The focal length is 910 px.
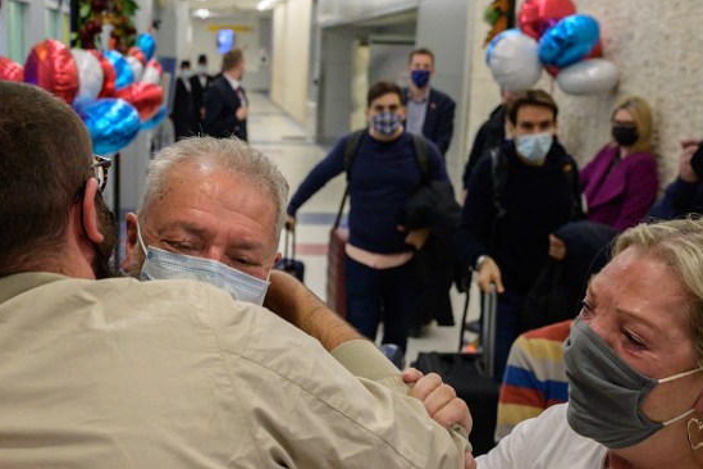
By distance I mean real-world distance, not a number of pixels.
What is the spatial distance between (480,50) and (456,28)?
91cm

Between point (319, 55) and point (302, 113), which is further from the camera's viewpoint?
point (302, 113)

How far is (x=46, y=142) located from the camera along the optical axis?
107 cm

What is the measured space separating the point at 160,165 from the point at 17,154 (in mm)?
562

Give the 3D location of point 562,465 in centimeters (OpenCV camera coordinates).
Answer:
(36, 40, 158)

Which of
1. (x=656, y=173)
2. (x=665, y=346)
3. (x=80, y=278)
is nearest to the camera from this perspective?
(x=80, y=278)

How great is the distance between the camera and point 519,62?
6291 millimetres

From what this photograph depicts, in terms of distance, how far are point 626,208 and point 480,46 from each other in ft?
14.6

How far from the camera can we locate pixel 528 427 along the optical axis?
5.62ft

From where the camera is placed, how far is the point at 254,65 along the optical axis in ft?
144

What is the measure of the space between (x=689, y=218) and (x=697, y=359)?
14.5 inches

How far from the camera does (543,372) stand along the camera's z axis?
2.86 meters

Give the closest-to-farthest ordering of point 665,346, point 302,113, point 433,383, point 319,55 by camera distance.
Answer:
point 433,383 → point 665,346 → point 319,55 → point 302,113

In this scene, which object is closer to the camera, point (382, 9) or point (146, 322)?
point (146, 322)

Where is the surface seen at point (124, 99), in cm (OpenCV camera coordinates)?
(-129, -76, 511)

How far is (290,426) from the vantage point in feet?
2.91

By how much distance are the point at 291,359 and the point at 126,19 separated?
25.4 feet

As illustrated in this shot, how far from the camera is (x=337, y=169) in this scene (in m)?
4.82

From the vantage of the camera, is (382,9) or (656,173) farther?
(382,9)

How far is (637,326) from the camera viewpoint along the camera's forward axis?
1498 millimetres

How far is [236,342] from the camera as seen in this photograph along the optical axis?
2.89ft

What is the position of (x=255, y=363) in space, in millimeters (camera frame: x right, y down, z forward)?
(-94, 126, 881)

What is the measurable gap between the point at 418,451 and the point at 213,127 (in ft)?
30.9
